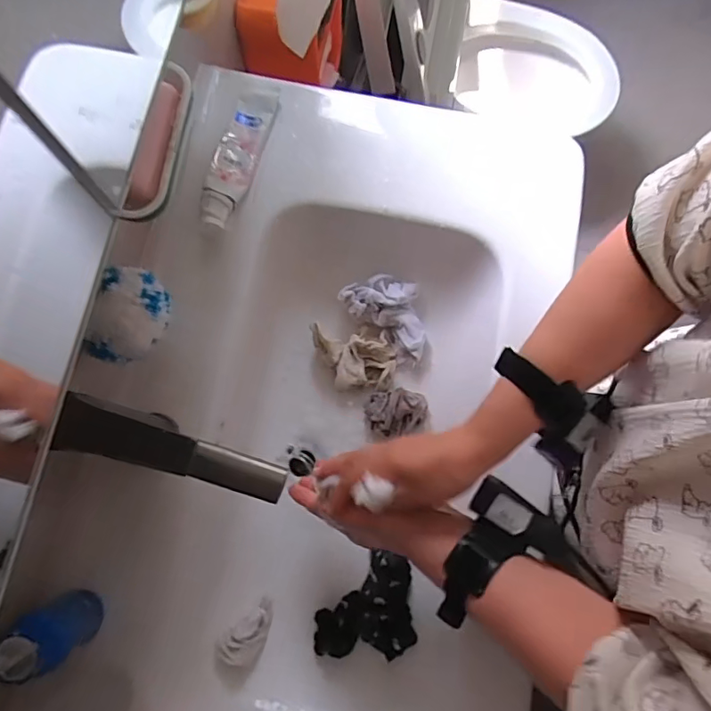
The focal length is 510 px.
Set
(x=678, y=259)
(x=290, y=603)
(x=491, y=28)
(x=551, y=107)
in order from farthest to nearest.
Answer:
(x=551, y=107)
(x=491, y=28)
(x=290, y=603)
(x=678, y=259)

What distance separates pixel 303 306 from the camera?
65.1 cm

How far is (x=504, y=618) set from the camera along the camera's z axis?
0.38 metres

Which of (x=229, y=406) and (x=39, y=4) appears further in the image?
(x=39, y=4)

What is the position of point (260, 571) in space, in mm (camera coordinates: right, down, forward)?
(-113, 258, 609)

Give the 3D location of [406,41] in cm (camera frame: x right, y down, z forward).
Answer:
(9.7, -59.7, 97.0)

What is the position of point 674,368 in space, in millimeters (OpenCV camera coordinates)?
(206, 8, 330)

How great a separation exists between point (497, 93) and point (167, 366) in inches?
46.49

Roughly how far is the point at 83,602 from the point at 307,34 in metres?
0.72

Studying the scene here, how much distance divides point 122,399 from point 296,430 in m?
0.21

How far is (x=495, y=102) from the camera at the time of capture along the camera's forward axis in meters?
1.35

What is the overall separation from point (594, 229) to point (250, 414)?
1270mm

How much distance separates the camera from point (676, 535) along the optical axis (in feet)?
1.05

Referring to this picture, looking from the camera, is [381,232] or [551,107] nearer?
[381,232]

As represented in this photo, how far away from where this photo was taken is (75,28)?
2058 millimetres

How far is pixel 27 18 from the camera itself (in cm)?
202.3

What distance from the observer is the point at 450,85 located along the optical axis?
116.5cm

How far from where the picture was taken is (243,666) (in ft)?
1.82

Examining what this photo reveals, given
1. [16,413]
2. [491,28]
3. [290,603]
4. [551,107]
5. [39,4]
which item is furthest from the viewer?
[39,4]

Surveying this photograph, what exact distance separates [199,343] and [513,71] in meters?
1.13

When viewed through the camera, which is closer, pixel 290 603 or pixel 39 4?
pixel 290 603

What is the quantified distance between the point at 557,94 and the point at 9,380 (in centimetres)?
136.5

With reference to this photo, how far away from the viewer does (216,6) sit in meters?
0.43
